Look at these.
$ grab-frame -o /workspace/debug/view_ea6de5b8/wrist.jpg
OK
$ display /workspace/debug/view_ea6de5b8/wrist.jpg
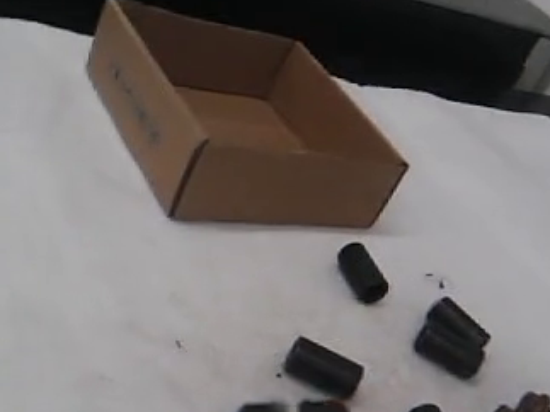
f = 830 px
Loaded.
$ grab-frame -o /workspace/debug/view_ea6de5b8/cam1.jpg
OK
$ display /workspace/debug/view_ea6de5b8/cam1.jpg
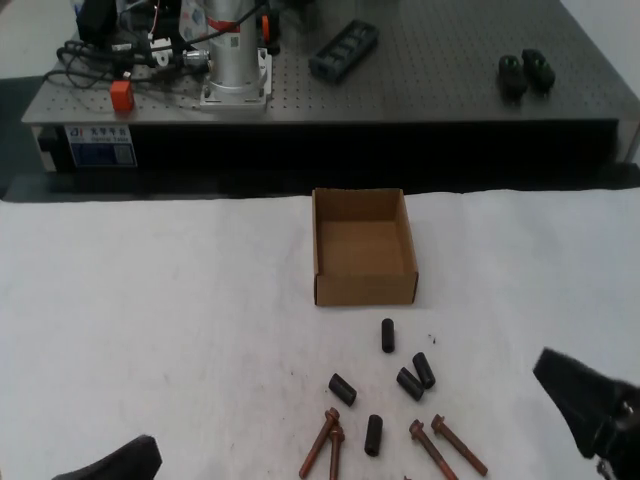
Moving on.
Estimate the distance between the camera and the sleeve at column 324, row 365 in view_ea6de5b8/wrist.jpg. Roughly 33.7 centimetres.
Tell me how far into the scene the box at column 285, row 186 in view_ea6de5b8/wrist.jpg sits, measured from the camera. Roughly 40.8 centimetres.
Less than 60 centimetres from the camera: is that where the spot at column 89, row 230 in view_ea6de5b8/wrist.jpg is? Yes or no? Yes.
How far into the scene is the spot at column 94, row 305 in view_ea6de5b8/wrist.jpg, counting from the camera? Roughly 32.6 centimetres.
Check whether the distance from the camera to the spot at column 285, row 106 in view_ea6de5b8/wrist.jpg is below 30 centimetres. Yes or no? No.
